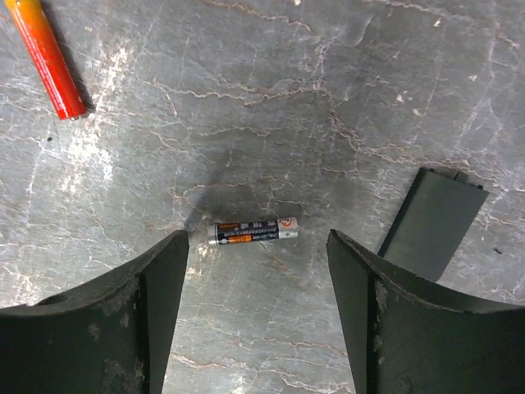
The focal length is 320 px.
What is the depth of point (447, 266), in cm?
17.7
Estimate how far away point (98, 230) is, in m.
0.151
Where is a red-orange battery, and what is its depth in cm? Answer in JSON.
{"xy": [31, 22], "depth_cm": 11.3}
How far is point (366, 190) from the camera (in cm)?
15.7
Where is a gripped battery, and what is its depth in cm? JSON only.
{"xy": [226, 233], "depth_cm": 15.4}
